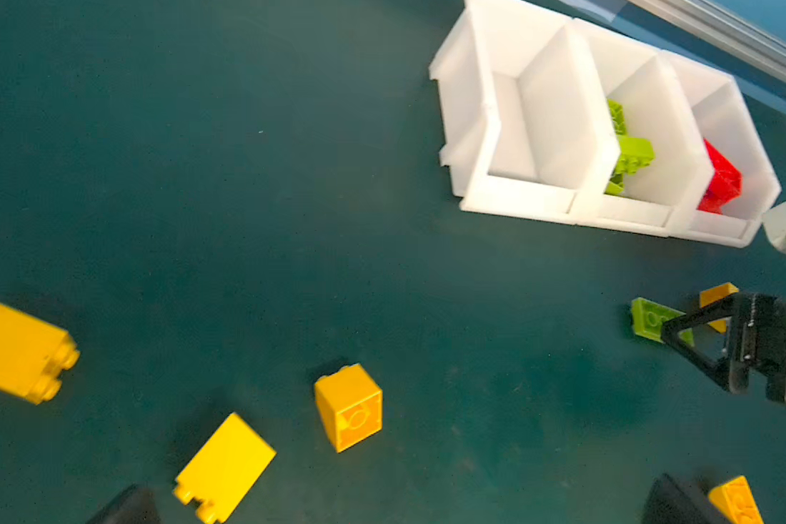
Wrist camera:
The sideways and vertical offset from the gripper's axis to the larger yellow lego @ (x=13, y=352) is 182mm left and 73mm down.
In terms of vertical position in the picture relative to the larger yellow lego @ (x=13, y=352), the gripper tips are further down.
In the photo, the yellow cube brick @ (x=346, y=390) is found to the left of the gripper.
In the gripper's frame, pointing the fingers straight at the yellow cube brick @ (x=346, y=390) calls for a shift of 32mm left and 138mm down.
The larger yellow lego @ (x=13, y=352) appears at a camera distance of 226mm.
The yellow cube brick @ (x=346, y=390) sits 290mm from the camera.
